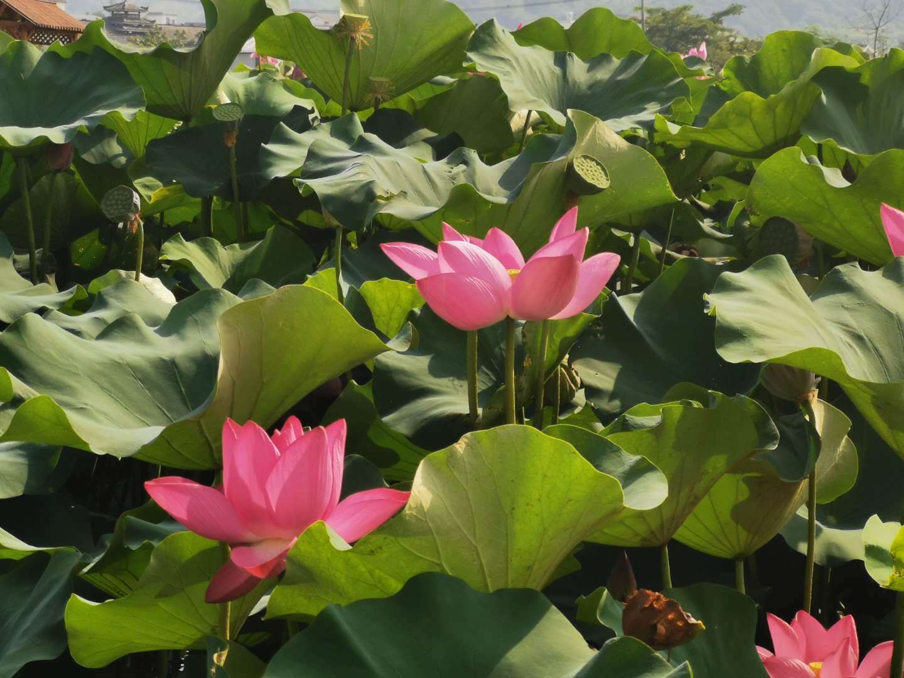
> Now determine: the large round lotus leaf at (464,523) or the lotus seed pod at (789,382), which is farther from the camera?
the lotus seed pod
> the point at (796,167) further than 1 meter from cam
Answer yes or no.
yes
